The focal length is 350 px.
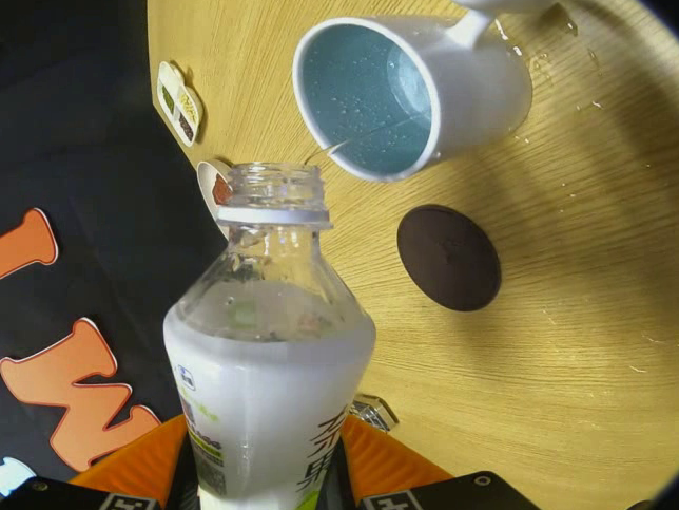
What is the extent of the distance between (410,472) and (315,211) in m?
0.098

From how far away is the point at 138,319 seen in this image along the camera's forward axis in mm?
591

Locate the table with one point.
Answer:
[612, 297]

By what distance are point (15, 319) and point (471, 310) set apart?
81.0 centimetres

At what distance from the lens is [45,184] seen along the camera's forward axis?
21.84 inches

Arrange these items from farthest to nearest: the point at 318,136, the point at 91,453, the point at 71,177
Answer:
the point at 71,177 > the point at 91,453 > the point at 318,136

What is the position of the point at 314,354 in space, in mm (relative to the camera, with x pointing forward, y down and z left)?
(80, 27, 5)

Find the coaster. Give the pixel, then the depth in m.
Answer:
(449,259), 0.279 m

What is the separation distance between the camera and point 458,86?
0.348 feet

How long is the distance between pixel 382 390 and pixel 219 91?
0.576 m

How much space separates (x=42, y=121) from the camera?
56.6 centimetres

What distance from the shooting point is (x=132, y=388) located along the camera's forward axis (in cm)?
55.2

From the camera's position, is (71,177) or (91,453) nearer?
(91,453)

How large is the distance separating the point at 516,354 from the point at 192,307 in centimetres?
28.9

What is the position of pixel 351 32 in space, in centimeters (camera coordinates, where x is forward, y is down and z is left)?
(11.6, -10.6, -1.2)

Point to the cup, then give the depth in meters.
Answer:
(411,96), 0.181 meters

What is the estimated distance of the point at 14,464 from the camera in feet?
1.206

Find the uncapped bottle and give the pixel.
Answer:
(266, 371)

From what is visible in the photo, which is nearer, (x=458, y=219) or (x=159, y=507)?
(x=159, y=507)

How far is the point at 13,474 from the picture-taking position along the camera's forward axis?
0.354m

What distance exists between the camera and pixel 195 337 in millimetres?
78
